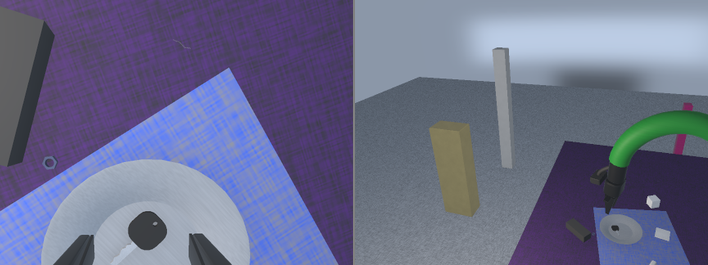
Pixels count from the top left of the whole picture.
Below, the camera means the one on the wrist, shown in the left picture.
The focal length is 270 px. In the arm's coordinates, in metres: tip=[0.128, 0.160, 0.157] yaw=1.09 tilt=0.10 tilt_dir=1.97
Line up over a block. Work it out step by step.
Block: pixel (2, 86)
Where the gripper would land: (134, 198)
Offset right in the image ≈ -0.086 m
Offset up in the image ≈ 0.083 m
Image right, in the arm's axes = (cos(yaw), sin(yaw)) = (cos(1.09), sin(1.09)) = (0.462, 0.887)
Image up, in the arm's axes = (-sin(yaw), cos(yaw)) = (-0.887, 0.462)
Move = offset right × image right + offset up × image up = -0.086 × (0.462, 0.887) + 0.083 × (-0.887, 0.462) = (-0.113, -0.038) m
New position = tip + move = (0.128, 0.160) + (-0.113, -0.038) = (0.015, 0.122) m
Length of the move = √((-0.113)² + (-0.038)²) = 0.119 m
Lined up already (within 0.02 m)? 0.119 ≥ 0.02, so no
